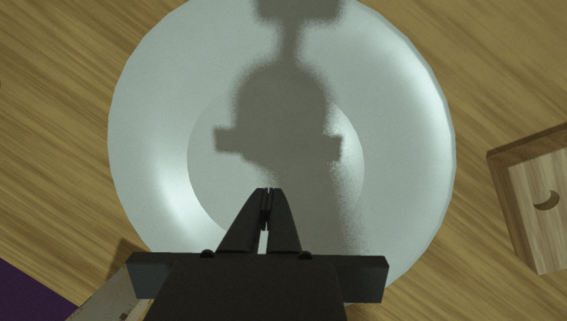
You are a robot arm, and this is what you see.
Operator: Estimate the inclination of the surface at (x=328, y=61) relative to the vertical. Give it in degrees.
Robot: 67°
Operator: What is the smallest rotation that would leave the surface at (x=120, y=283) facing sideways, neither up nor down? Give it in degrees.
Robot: 0°
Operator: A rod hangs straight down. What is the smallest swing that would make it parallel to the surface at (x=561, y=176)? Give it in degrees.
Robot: 90°
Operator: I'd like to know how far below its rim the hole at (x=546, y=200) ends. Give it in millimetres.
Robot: 6 mm
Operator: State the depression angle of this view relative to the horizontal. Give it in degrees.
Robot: 71°
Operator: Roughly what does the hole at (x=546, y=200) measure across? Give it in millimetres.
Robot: 15 mm
